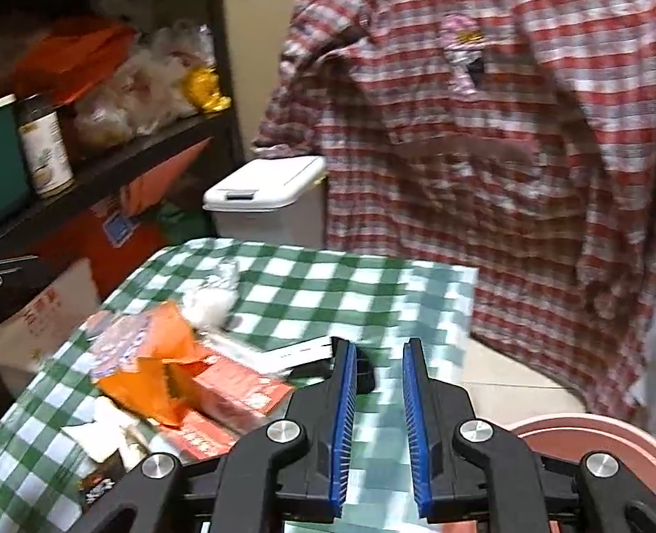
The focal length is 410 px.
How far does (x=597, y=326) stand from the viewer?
0.56m

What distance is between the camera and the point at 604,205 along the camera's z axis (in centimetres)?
43.0

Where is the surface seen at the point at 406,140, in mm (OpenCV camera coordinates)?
(147, -241, 747)

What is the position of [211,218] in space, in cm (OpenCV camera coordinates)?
(-30.6, -12.3, 104.5)

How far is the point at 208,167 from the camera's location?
95.9cm

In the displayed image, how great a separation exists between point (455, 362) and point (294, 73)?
63.4 cm

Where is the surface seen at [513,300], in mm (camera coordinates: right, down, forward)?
(346, 66, 717)

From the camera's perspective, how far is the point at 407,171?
2.713 feet

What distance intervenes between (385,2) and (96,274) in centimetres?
72.5

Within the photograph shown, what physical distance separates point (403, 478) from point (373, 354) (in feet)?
0.47

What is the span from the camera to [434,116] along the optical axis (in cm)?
69.9

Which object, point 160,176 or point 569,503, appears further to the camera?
point 160,176

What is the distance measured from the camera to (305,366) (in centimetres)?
38.0

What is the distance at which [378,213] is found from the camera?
0.90 m

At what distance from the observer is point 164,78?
80.4 cm

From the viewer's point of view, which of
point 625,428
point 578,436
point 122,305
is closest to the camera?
point 625,428

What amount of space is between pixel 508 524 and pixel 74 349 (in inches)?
21.19

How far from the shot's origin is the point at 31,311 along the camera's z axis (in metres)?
0.50

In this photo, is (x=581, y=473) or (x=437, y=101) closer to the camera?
(x=581, y=473)

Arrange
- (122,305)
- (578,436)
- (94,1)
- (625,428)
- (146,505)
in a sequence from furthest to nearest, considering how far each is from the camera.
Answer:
(94,1) → (122,305) → (578,436) → (625,428) → (146,505)

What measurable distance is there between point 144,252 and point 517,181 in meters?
0.70

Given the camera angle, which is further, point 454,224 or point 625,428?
point 454,224

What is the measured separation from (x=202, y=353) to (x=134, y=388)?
7.3cm
